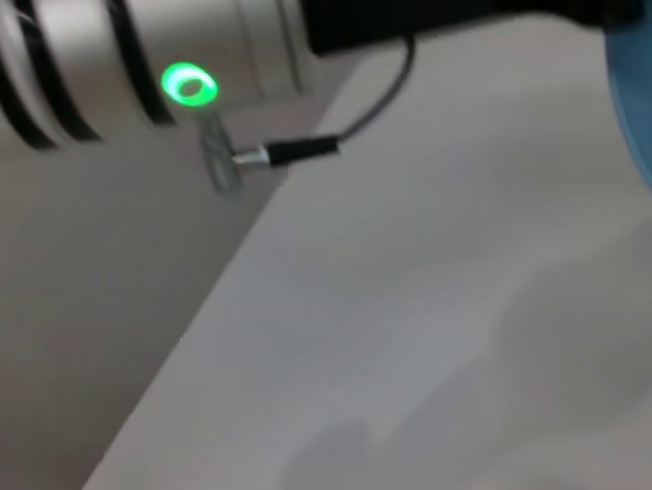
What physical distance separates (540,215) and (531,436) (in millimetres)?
140

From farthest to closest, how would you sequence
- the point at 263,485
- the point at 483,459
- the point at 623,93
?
1. the point at 263,485
2. the point at 483,459
3. the point at 623,93

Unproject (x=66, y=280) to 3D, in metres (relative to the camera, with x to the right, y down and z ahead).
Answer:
(-0.247, 0.034, 0.686)

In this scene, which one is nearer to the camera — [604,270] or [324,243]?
[604,270]

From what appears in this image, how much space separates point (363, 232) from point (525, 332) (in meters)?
0.21

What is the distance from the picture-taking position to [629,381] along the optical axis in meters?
0.32

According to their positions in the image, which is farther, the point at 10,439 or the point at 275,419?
the point at 10,439

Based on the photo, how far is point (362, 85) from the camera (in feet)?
2.40

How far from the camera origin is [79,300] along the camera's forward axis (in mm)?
699

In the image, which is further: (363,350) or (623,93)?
(363,350)

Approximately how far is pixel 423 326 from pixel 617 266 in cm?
12.6

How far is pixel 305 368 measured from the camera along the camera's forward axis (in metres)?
0.51

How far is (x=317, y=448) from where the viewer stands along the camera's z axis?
451 mm

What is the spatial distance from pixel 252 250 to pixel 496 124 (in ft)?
0.95

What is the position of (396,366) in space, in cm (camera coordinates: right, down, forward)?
(4.4, 7.5, 43.9)

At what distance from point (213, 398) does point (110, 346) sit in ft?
0.63

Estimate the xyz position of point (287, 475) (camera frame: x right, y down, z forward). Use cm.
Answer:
(-2.5, 14.7, 45.8)

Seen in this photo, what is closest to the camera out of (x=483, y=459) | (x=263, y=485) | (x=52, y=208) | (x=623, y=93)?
(x=623, y=93)

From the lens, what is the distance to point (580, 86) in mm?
465

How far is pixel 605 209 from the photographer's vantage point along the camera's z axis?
1.265 ft

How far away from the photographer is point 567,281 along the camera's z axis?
376mm

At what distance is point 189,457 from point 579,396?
0.34 m

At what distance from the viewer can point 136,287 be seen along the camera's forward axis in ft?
2.42
